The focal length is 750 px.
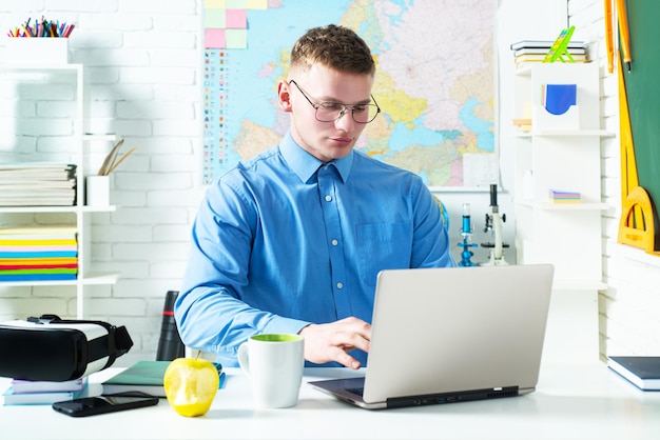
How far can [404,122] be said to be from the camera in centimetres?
358

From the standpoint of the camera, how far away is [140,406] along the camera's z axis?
4.03 ft

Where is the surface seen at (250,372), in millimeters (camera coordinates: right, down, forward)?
(-132, 253, 1249)

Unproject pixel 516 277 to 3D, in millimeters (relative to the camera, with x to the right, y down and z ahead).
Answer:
(310, 96, 1254)

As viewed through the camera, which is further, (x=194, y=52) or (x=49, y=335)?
(x=194, y=52)

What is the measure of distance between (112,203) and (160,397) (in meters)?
2.39

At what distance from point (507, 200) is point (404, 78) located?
764 millimetres

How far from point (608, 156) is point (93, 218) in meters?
2.32

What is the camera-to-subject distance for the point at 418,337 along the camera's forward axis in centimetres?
120

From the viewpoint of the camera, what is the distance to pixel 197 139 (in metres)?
3.57

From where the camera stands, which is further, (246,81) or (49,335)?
(246,81)

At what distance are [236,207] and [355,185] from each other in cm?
34

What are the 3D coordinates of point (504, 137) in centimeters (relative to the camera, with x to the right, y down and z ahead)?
(83, -39, 358)

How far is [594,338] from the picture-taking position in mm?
3143

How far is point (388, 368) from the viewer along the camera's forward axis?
120 cm

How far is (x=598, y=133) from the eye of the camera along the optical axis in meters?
3.02

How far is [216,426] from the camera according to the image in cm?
113

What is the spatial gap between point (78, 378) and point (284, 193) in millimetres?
757

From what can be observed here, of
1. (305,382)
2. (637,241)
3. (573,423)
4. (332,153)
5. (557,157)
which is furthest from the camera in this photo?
(557,157)

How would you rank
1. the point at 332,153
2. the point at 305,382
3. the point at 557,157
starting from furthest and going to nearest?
the point at 557,157, the point at 332,153, the point at 305,382

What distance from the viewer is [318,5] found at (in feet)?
11.7

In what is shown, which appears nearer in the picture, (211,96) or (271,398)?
(271,398)

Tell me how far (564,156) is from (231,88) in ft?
5.04
